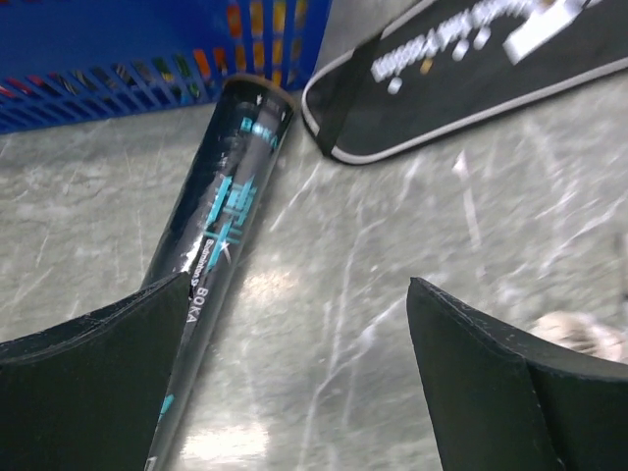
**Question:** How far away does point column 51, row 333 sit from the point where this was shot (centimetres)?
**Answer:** 8.8 centimetres

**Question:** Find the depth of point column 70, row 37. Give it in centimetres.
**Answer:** 25.6 centimetres

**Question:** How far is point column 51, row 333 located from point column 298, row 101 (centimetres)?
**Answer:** 33.8 centimetres

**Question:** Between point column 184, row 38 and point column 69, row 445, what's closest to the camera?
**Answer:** point column 69, row 445

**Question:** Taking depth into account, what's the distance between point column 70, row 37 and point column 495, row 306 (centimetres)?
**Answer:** 39.9 centimetres

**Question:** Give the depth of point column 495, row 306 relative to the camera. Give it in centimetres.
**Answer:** 35.3 centimetres

